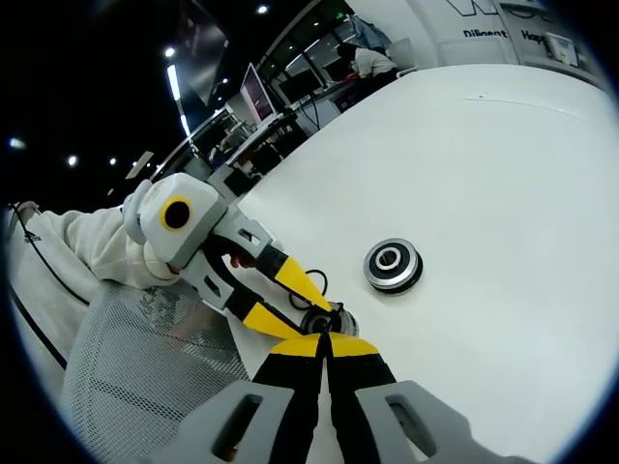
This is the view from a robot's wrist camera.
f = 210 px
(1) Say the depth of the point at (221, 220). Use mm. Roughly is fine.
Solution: Judging by eye, the point at (221, 220) is 173 millimeters from the camera.
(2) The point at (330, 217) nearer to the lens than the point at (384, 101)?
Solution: Yep.
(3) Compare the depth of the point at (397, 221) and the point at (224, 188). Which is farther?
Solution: In this photo, of the point at (397, 221) and the point at (224, 188), the more distant one is the point at (224, 188).
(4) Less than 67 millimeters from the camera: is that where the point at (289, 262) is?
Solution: Nope.
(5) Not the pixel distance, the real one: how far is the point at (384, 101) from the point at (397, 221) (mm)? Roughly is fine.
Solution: The point at (384, 101) and the point at (397, 221) are 533 millimeters apart.
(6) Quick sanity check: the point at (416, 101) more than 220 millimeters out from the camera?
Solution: Yep.
